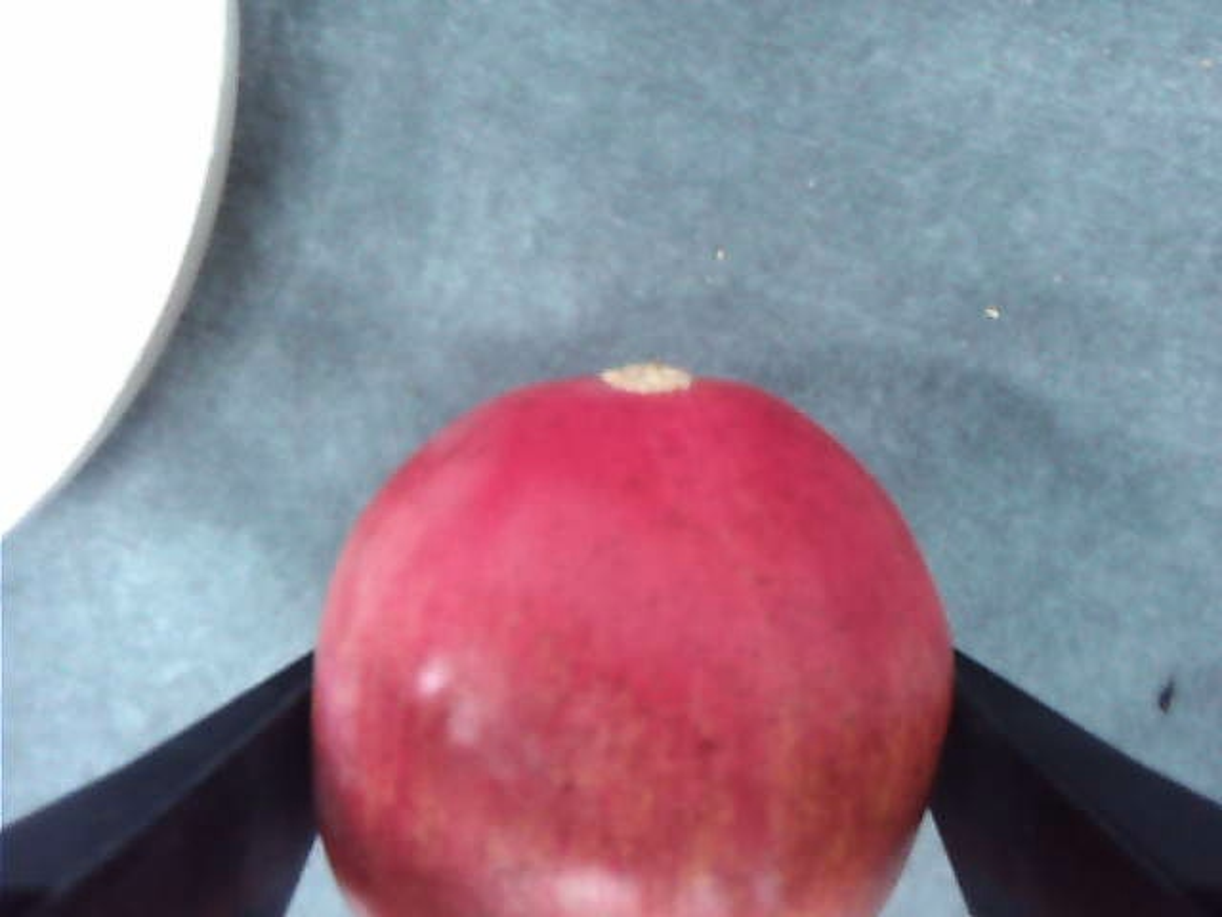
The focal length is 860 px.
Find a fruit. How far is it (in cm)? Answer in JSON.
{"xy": [634, 669], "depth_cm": 7.7}
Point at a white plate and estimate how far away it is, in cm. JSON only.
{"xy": [121, 86], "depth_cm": 14.0}
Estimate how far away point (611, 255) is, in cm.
14.4
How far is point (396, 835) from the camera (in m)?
0.08
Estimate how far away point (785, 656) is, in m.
0.08
